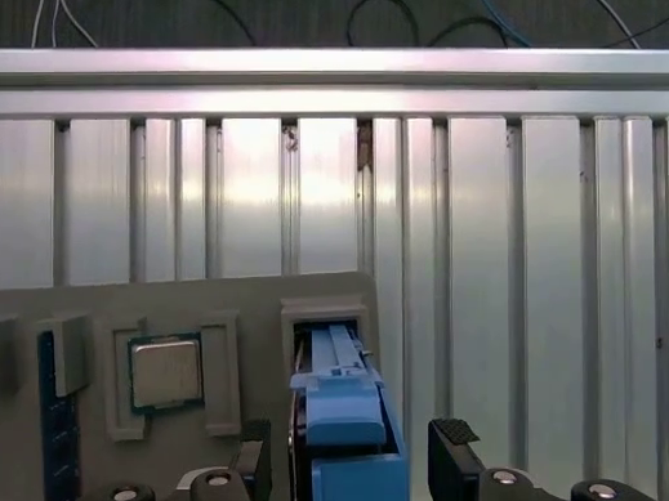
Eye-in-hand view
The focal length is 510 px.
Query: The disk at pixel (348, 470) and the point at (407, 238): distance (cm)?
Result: 17.6
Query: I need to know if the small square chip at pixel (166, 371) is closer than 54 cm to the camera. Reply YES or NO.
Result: YES
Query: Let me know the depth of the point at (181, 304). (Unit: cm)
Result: 25.5
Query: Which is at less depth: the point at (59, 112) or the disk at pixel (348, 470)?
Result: disk at pixel (348, 470)
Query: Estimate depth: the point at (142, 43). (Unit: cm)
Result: 109.1
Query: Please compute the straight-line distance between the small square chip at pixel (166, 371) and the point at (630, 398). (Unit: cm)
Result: 24.3
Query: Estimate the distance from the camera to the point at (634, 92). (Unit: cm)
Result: 27.6
